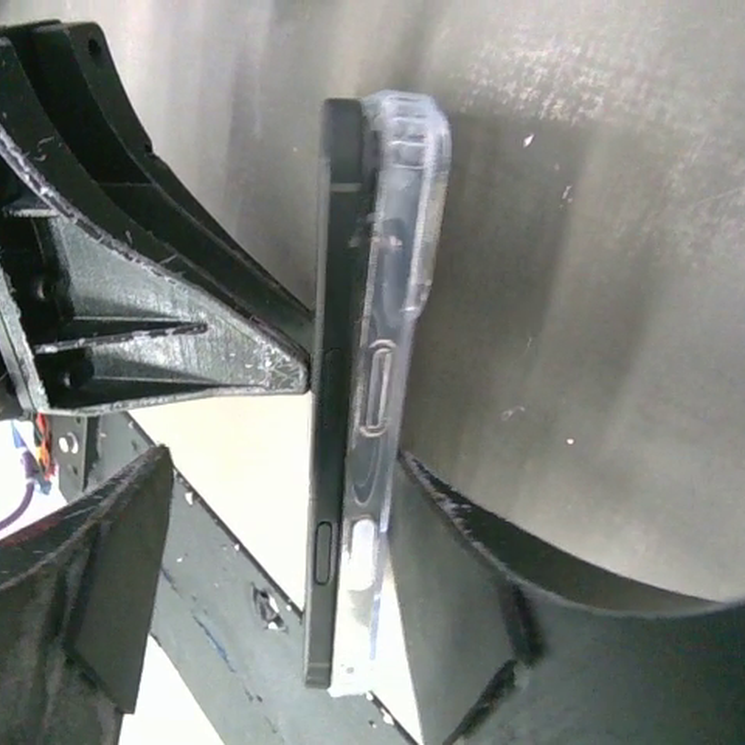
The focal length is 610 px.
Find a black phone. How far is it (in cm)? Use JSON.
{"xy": [346, 163], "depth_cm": 12.9}
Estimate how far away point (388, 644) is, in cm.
21.2
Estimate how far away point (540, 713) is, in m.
0.06
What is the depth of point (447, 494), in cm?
11.0
